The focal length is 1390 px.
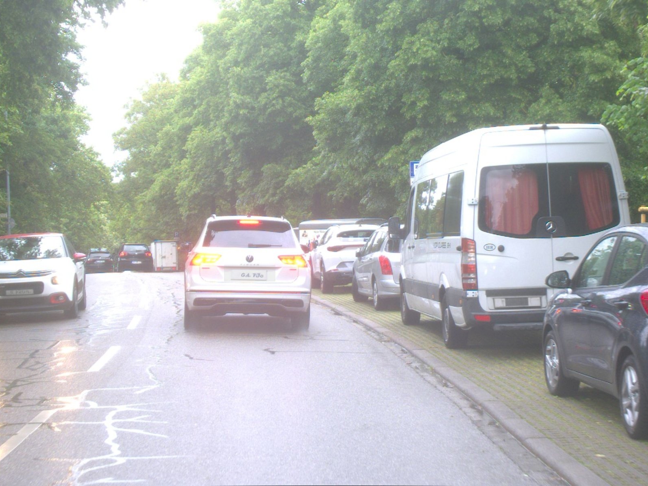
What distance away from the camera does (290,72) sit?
206 ft

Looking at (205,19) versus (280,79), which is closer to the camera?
(280,79)

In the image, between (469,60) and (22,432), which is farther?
(469,60)

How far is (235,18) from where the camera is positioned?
72237mm

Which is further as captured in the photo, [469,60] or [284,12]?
[284,12]

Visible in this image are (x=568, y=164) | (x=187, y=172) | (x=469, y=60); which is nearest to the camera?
(x=568, y=164)

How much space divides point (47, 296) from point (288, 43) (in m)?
40.8

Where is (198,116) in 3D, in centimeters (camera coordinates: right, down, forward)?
(-704, -705, 7797)

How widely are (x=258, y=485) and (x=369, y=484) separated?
671 mm

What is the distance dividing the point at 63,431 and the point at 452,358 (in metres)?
6.76

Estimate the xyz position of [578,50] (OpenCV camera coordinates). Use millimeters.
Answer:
(7010, -5264, 38126)

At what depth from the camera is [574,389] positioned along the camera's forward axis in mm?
11535

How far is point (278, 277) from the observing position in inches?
746

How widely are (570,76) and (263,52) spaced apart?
27.4m

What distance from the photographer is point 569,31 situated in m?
38.0

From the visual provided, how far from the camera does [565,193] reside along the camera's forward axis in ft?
49.8

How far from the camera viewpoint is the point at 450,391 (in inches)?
514

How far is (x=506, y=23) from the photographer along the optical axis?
36944mm

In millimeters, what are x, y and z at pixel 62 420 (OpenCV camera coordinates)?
(-2029, 1374, 10796)

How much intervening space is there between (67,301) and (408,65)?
16.7 meters

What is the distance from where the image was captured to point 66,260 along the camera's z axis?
24.2m

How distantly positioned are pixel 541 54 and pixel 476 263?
24.4m

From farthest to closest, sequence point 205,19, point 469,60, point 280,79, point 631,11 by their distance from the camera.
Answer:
point 205,19 > point 280,79 > point 469,60 > point 631,11
